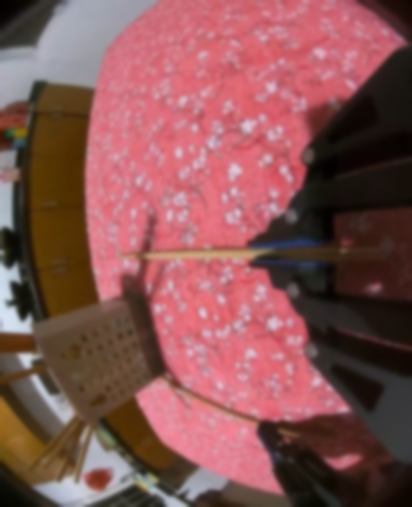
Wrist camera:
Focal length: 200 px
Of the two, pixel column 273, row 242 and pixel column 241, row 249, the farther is pixel column 241, row 249.
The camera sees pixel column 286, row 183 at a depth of 0.111 m.
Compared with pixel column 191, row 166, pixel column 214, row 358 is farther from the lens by 0.024 m.
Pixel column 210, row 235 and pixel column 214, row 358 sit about 0.122 m from each other.
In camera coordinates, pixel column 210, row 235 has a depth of 0.153 m.
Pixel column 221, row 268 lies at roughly 0.153 m from the camera.
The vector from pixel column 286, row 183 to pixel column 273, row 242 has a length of 0.050 m.
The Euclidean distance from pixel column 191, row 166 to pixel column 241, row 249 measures 0.081 m.
